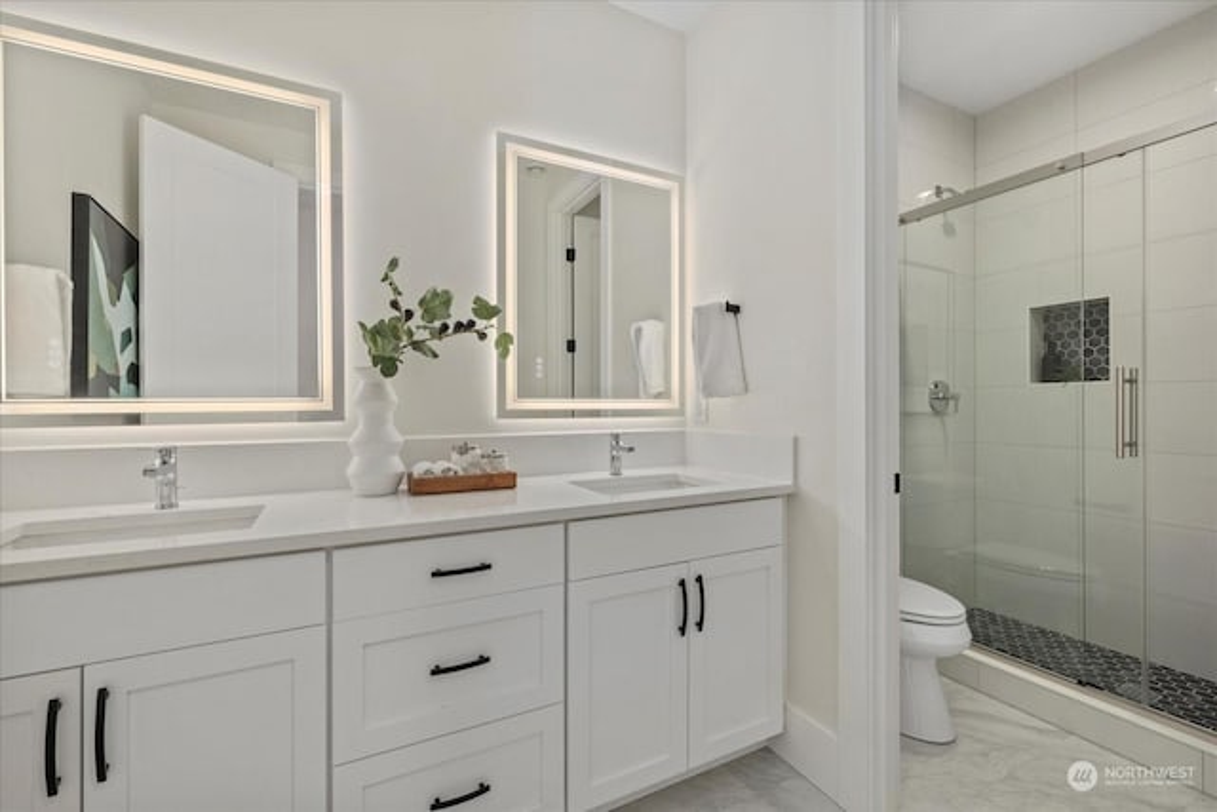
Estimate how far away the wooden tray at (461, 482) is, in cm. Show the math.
Opposite edges: (406, 484), (517, 481)
True size ≈ 30.6 cm
Apparent size = √((517 - 406)² + (484 - 481)²) = 111 px
Focal length ≈ 560 px
Distance from the camera = focal length · true size / apparent size = 560 · 30.6 / 111 = 154.4 cm
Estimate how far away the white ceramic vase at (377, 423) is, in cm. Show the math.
Opposite edges: (374, 368), (373, 496)
True size ≈ 34.0 cm
Apparent size = √((374 - 373)² + (496 - 368)²) = 128 px
Distance from the camera = focal length · true size / apparent size = 560 · 34.0 / 128 = 148.8 cm
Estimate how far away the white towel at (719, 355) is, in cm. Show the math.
Opposite edges: (714, 302), (723, 397)
True size ≈ 33.1 cm
Apparent size = √((723 - 714)² + (397 - 302)²) = 95 px
Distance from the camera = focal length · true size / apparent size = 560 · 33.1 / 95 = 195.1 cm
